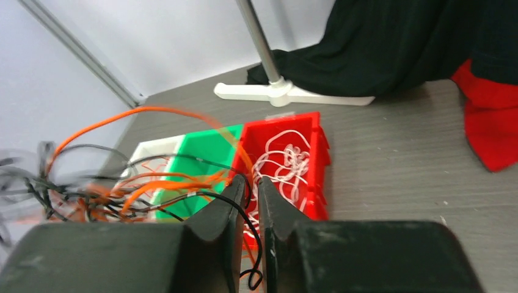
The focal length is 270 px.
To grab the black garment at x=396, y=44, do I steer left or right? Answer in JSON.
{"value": "right"}

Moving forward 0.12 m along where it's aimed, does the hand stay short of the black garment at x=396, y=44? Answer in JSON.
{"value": true}

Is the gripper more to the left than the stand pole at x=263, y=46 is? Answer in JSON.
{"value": true}

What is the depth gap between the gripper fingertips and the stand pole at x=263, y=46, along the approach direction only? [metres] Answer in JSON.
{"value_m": 0.348}

